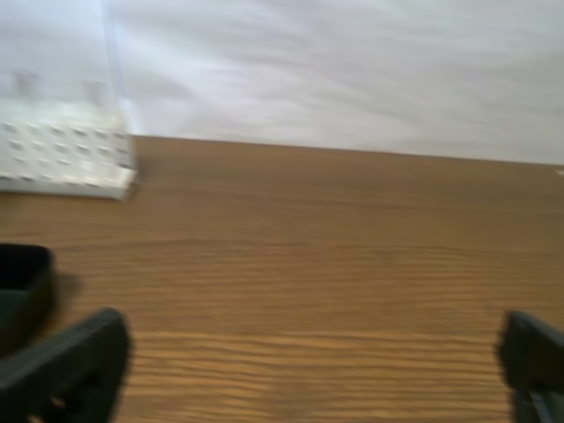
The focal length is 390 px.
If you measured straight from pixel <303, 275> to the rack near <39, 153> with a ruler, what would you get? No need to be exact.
310 mm.
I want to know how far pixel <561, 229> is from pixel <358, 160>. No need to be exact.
299 mm.
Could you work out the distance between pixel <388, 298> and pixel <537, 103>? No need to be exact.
482 mm.
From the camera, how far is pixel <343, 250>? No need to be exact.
408 mm.
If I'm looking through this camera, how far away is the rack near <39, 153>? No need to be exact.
429 mm.
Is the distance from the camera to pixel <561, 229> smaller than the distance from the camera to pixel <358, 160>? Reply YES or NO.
YES.
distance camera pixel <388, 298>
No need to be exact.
352 mm.
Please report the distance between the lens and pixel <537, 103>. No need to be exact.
600 mm.
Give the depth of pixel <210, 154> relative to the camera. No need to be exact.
579 mm.
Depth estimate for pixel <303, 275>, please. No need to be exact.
371 mm.
